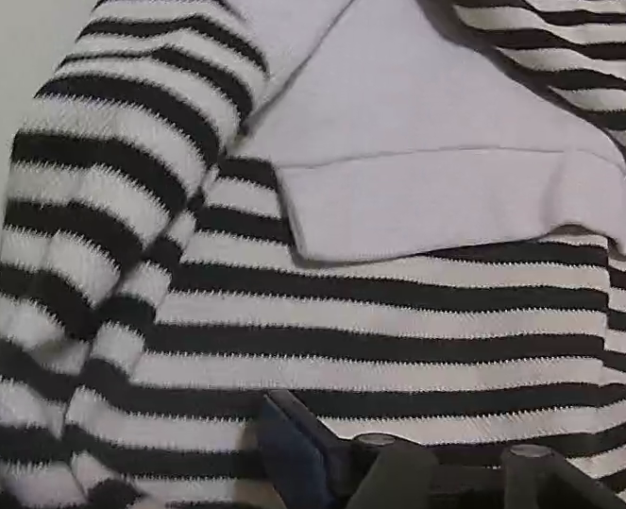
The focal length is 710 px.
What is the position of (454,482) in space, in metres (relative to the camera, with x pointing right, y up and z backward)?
(0.022, -0.032, -0.097)

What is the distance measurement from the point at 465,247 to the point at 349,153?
45mm

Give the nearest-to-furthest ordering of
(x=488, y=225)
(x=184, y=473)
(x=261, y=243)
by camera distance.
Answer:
(x=184, y=473) → (x=261, y=243) → (x=488, y=225)

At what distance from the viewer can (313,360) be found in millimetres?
178

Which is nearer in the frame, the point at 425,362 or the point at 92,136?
the point at 92,136

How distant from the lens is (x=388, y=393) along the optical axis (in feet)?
0.600

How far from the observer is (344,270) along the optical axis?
192 millimetres

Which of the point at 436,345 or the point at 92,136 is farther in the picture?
the point at 436,345

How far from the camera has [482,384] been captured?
19.1 cm

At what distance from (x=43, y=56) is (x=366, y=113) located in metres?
0.100

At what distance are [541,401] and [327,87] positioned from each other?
0.374 ft

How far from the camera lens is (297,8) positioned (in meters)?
0.214

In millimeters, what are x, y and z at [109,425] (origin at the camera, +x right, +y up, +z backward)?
(-44, -38, -149)

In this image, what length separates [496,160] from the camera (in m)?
0.226

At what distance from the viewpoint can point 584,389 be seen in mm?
194

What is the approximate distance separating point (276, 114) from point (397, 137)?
0.133 feet

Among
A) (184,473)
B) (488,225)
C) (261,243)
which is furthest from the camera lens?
(488,225)

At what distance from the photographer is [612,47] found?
23.5 cm

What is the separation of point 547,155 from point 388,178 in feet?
0.200

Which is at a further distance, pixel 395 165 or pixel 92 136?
pixel 395 165

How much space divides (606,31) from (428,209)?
10.5 cm

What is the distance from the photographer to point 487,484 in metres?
0.095

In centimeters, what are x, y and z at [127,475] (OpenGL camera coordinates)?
(-3.9, -4.9, -14.6)
